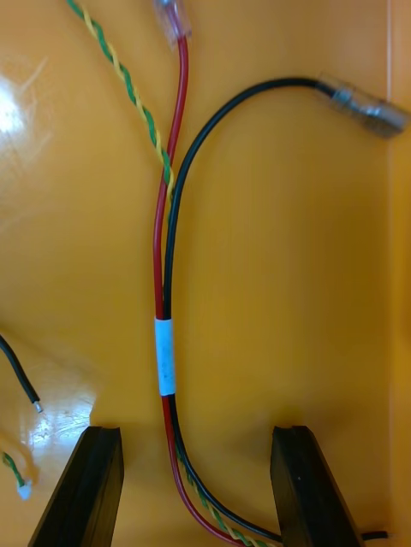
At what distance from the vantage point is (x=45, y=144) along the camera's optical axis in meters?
0.079

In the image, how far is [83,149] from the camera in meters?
0.080

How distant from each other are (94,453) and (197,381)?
3.3cm

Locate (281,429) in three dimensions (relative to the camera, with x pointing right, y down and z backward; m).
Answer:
(0.024, 0.046, -0.099)

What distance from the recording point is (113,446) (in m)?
0.091

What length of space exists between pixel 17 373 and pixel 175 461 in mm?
53

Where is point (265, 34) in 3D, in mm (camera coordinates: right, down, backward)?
(15, -53, -74)

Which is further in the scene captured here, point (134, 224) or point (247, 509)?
point (247, 509)

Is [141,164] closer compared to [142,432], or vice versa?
[141,164]

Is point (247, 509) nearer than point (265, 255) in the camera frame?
No

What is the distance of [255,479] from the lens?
0.108 meters

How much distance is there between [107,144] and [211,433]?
0.087 metres

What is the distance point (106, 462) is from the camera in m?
0.086

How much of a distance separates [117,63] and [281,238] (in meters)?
0.055

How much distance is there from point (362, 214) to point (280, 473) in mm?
73

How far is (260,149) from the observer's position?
80mm

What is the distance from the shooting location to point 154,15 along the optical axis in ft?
0.237

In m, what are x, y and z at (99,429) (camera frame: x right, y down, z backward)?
(-0.029, 0.046, -0.099)

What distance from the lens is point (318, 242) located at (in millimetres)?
87

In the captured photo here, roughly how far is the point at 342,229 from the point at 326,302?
20mm

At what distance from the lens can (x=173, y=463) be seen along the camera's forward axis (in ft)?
0.335
